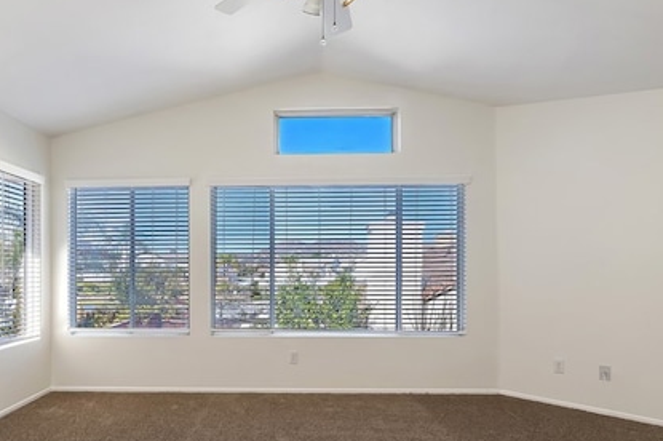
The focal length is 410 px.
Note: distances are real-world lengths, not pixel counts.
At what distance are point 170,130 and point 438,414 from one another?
3.54 m

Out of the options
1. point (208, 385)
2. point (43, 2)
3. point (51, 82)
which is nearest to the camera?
point (43, 2)

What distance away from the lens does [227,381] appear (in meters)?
3.71

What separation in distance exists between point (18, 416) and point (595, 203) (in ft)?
16.9

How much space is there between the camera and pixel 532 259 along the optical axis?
13.3 ft

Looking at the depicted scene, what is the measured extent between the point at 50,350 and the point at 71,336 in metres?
0.26

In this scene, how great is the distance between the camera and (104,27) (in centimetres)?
258

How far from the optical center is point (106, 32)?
8.61ft

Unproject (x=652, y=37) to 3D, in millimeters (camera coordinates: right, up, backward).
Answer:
(2007, 1137, -3169)

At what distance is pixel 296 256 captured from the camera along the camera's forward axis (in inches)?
158

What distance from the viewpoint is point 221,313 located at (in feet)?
12.6

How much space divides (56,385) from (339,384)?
281 centimetres

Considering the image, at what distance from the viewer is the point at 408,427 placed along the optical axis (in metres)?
3.07

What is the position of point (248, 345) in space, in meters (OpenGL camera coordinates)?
(-0.83, -1.23, -3.79)

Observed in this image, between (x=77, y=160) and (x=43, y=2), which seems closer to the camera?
(x=43, y=2)

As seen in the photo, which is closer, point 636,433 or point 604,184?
point 636,433

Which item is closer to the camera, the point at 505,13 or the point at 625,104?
the point at 505,13

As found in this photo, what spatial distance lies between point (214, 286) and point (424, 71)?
2.72 metres

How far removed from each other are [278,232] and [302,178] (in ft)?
1.89

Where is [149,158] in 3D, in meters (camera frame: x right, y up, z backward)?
(-1.81, 0.60, -3.87)

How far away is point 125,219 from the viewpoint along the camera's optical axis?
3832 mm

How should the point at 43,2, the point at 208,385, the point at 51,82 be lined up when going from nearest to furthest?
1. the point at 43,2
2. the point at 51,82
3. the point at 208,385

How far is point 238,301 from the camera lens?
153 inches
